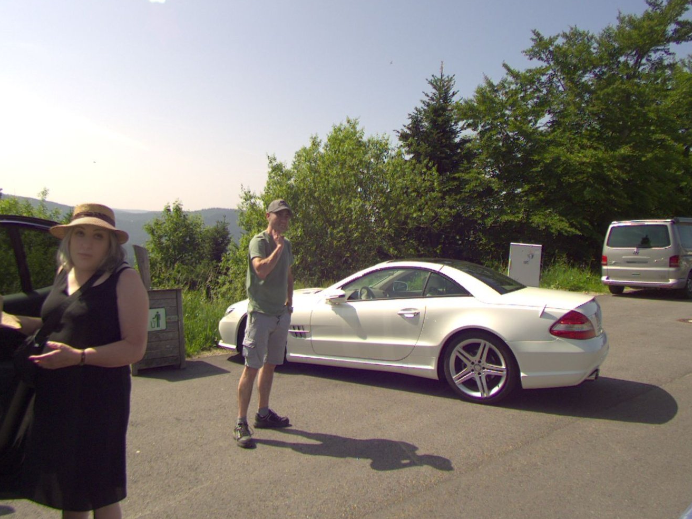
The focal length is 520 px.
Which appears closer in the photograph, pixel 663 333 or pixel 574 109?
pixel 663 333

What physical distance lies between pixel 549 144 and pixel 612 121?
2.73m

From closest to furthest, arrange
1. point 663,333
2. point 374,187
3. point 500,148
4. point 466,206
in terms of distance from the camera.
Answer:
point 663,333
point 374,187
point 466,206
point 500,148

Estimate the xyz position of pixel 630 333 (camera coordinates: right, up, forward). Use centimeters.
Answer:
(448, -112, 883)

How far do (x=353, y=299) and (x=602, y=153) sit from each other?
14.2 metres

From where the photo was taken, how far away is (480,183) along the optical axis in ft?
62.7

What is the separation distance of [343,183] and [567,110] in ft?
26.7

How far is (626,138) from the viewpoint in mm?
19203

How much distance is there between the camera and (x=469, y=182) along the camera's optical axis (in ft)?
66.8

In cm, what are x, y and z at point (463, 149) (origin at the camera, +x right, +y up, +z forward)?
(454, 414, 2090)

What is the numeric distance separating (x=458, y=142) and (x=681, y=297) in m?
10.4

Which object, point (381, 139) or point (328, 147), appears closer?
point (328, 147)

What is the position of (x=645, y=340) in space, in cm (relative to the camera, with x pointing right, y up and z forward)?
(439, -115, 826)

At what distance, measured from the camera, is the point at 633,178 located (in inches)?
837

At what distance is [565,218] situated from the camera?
18.5 metres

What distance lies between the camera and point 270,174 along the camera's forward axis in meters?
19.6

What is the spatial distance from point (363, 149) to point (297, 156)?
12.6ft

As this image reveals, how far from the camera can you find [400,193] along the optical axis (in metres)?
18.9

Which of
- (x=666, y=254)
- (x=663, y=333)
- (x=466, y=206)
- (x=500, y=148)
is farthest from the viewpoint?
(x=500, y=148)

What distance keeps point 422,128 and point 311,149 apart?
460 cm

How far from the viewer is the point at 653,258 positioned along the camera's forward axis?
13.7m

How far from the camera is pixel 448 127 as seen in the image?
21.6 meters

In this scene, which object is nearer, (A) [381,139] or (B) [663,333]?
(B) [663,333]
